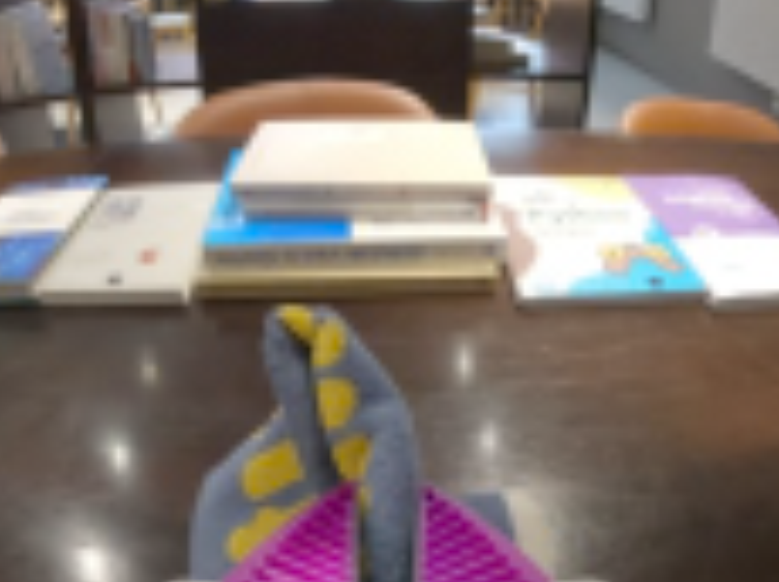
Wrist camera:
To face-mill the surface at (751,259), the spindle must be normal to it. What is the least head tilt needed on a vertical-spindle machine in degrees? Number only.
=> 1
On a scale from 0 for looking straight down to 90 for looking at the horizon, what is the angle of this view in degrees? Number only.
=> 54
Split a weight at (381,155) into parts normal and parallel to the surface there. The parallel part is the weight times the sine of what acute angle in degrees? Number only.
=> 2
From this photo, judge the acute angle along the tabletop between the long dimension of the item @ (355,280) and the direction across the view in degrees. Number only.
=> 4
